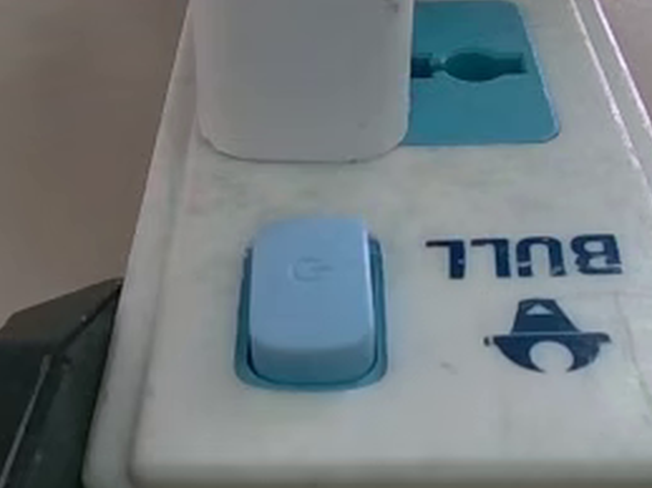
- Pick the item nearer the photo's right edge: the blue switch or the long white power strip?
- The long white power strip
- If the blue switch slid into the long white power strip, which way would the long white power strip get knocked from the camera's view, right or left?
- Right
